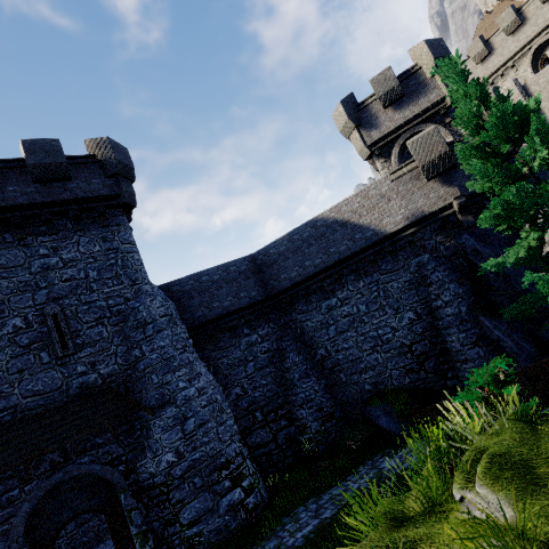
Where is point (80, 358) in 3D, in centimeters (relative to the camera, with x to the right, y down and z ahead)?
(-728, 320, 1451)

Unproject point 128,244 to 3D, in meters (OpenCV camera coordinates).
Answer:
(-6.43, -1.33, 16.85)

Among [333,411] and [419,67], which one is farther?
[419,67]

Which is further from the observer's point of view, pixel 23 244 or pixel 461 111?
pixel 23 244

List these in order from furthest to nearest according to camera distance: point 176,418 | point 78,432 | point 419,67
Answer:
1. point 419,67
2. point 176,418
3. point 78,432

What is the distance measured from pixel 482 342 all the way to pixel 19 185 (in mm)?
19494

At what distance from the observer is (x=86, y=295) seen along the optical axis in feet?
50.5

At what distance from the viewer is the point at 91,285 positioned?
15605mm

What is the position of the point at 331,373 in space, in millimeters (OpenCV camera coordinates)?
(3023, 5117, 18724)

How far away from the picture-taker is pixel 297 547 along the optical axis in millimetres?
10346

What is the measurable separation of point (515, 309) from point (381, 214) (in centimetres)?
717

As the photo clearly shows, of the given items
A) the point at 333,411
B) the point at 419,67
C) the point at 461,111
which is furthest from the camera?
the point at 419,67

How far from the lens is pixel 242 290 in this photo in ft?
64.1

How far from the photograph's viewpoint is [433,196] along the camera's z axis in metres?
15.6

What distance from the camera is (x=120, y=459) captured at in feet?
45.6

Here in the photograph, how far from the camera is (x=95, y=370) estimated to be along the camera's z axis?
14.6m

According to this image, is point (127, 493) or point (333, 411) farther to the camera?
point (333, 411)

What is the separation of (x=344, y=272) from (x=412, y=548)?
14673 mm

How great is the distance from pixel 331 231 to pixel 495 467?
14414 mm

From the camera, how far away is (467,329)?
1439cm

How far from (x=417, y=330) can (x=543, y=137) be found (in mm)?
9615

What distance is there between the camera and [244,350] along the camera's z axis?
62.9 ft

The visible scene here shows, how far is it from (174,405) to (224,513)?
4252mm
